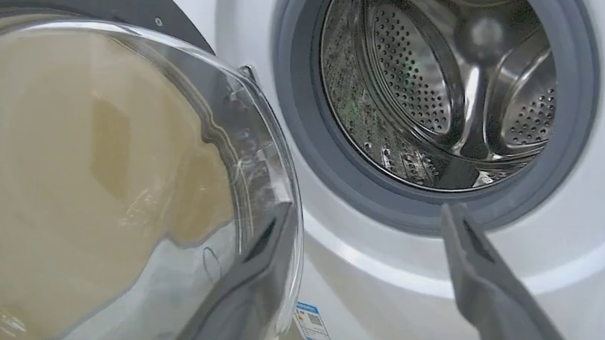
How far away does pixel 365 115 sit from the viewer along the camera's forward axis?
764mm

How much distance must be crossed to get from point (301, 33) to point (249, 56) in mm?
79

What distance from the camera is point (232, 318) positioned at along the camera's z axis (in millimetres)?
75

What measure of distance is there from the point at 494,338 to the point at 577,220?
32.0cm

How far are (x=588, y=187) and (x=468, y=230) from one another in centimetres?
28.4

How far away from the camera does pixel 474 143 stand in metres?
0.723

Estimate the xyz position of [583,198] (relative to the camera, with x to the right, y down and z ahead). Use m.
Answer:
(0.252, 0.024, 0.291)

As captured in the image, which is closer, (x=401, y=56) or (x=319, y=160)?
(x=319, y=160)

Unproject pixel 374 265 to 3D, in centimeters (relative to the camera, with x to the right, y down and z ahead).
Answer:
(9.9, 13.3, 49.3)

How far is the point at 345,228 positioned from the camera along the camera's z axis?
0.505 meters

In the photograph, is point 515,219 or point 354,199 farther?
point 354,199

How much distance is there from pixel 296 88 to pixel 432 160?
41.0 centimetres

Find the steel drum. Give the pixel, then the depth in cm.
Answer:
(454, 70), 68.5 cm

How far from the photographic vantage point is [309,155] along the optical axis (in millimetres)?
485

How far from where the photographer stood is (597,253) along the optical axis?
297mm

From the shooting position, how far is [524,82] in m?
0.611

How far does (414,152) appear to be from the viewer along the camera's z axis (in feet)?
2.486

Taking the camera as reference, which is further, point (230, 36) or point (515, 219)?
point (230, 36)
